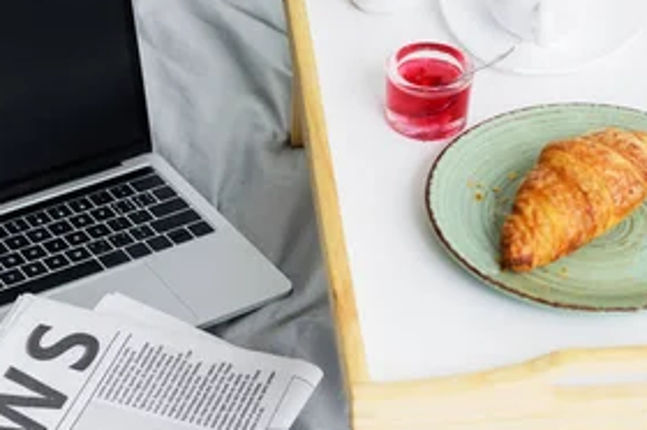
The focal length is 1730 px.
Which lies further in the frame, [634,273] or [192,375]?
[192,375]

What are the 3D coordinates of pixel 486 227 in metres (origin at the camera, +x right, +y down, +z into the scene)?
(0.11, 0.01, 1.14)

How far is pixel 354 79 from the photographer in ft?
4.25

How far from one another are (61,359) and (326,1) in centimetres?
35

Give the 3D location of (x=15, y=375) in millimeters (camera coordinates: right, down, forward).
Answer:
(-235, 122, 1326)

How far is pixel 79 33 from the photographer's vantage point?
1.45 meters

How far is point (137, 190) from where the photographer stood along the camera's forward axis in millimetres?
1494

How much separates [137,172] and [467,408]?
57 centimetres

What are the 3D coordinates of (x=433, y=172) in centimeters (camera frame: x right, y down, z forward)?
(7, -3, 117)

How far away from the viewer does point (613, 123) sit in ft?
4.03

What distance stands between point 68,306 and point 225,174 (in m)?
0.23

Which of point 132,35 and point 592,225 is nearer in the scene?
point 592,225

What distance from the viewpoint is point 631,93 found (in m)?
1.28

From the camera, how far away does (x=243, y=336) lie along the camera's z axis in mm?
1392

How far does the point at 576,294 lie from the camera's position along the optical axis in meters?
1.09

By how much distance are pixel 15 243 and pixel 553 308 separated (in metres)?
0.54

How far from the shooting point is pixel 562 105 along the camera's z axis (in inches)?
48.8

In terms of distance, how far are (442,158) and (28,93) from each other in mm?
423

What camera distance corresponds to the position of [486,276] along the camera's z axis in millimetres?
1089

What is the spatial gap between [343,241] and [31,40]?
42cm
